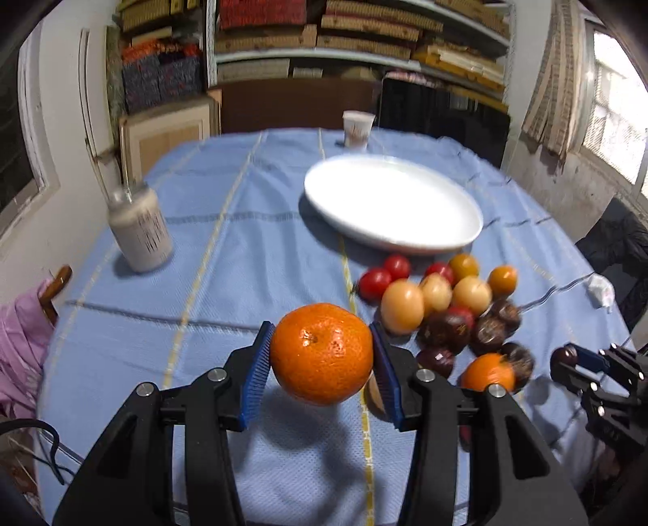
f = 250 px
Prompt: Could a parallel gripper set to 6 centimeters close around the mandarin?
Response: Yes

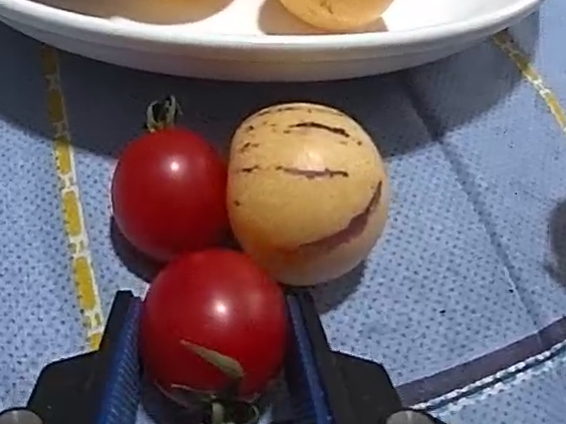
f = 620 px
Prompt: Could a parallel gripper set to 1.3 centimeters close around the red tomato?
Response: No

